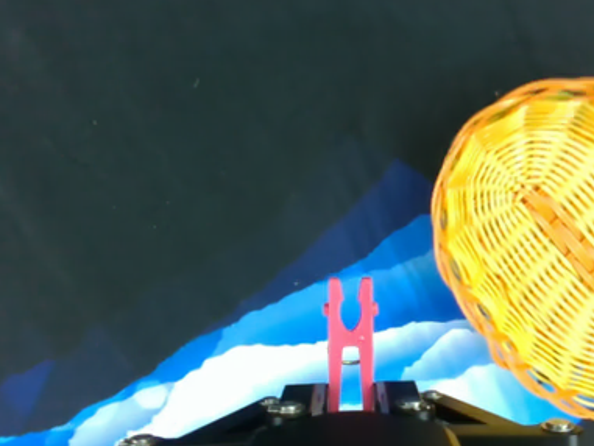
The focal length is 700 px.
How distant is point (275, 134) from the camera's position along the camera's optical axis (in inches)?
15.09

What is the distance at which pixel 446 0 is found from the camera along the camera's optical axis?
365mm

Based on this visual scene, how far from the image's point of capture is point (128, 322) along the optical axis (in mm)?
413

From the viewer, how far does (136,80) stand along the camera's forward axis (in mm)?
372

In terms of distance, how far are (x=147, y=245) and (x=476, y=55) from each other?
0.209 metres

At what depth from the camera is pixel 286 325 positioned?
1.370 ft

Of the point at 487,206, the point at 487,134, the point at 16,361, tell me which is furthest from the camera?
the point at 16,361

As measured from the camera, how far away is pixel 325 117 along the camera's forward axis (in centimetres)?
38.2

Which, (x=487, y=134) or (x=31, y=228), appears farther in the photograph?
(x=31, y=228)

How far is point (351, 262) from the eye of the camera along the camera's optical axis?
1.337 feet

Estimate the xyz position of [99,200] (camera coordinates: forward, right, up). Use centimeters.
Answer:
(39.1, -10.6, 1.2)

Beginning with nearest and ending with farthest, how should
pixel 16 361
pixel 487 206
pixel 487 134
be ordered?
pixel 487 134, pixel 487 206, pixel 16 361

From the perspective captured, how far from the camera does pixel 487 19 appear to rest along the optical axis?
36.9cm

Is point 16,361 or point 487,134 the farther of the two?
point 16,361

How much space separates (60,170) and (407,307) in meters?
0.209

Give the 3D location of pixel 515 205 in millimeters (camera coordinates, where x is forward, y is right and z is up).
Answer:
(389, 123, 10)

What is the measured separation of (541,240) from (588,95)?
0.296 ft

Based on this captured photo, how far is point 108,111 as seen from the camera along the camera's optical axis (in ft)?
1.237

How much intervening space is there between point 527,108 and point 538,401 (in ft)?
0.641

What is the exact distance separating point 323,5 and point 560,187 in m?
0.165

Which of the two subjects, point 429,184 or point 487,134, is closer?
point 487,134

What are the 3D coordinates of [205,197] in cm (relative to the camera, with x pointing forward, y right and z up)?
(39.3, -5.0, 1.4)

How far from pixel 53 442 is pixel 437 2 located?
1.102 feet
